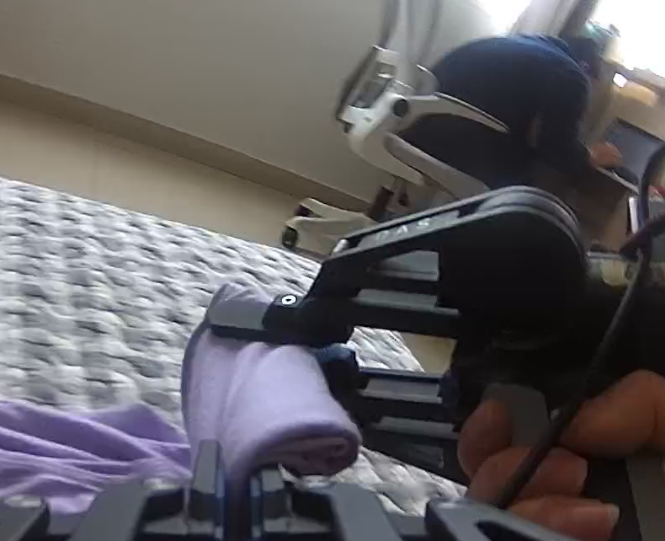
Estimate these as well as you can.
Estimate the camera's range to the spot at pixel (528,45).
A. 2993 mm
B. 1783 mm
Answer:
B
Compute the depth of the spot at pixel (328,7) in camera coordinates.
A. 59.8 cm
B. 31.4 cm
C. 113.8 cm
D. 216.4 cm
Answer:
D
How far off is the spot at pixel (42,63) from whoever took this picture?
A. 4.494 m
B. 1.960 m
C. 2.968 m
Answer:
B
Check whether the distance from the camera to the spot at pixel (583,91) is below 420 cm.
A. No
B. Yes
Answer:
B
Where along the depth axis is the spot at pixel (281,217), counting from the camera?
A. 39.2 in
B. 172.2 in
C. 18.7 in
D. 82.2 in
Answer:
D
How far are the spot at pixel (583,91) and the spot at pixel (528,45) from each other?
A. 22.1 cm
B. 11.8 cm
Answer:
A
